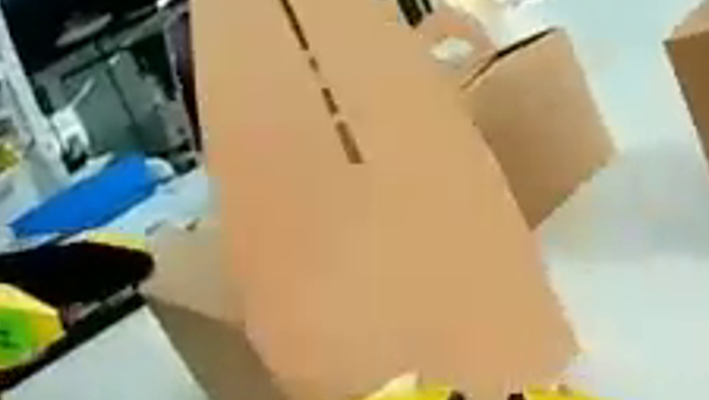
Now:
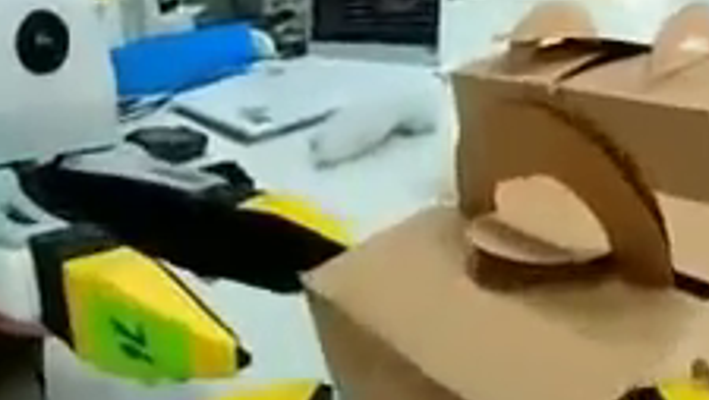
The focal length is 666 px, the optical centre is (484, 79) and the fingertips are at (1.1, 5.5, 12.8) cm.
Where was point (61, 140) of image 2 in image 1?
out of view
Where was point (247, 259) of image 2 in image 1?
[96, 286]
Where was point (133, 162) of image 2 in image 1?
[0, 244]
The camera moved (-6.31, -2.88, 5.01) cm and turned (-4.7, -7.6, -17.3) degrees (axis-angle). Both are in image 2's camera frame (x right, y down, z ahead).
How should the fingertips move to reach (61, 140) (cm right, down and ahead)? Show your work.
Same point in image 1: out of view, so can't triangulate
Estimated depth ≈ 20.4 cm
Right of the camera ≈ -15.2 cm
Down from the camera ≈ 2.2 cm
From the fingertips = (right, down, depth) - fingertips = (-15.2, 2.2, 20.4) - (1.1, 5.5, 12.8) = (-16.3, -3.3, 7.6) cm
Between the fingers? no
